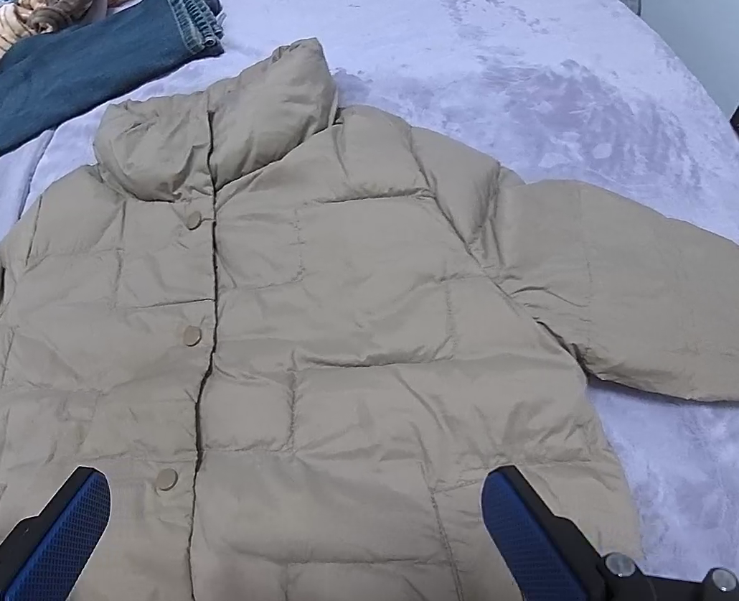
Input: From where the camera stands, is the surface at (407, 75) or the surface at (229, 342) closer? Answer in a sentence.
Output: Between the surface at (407, 75) and the surface at (229, 342), the one closer to the camera is the surface at (229, 342).
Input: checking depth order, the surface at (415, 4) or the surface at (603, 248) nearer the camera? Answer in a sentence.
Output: Looking at the surface at (415, 4) and the surface at (603, 248), the camera sits closer to the surface at (603, 248).
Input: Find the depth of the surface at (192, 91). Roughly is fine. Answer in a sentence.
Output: Looking through the camera, the surface at (192, 91) is about 42 centimeters away.
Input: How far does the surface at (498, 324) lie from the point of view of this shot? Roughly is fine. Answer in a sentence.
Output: From the lens, the surface at (498, 324) is about 27 centimeters away.
